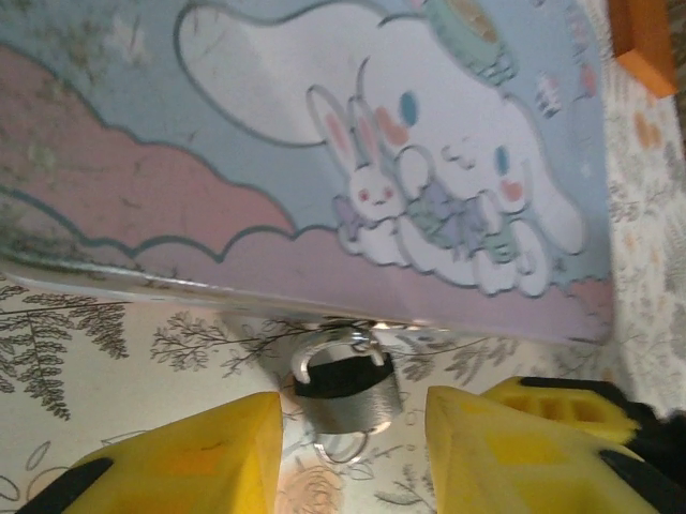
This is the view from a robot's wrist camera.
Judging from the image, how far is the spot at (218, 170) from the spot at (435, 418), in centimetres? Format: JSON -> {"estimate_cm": 6.3}
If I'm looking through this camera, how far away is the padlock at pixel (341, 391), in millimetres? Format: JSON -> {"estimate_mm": 124}
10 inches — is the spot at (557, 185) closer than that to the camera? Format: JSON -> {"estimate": true}
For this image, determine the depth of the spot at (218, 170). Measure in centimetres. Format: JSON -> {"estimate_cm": 6.2}
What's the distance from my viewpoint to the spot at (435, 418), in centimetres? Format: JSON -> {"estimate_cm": 8.4}
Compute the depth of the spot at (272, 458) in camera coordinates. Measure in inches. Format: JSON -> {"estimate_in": 3.4}
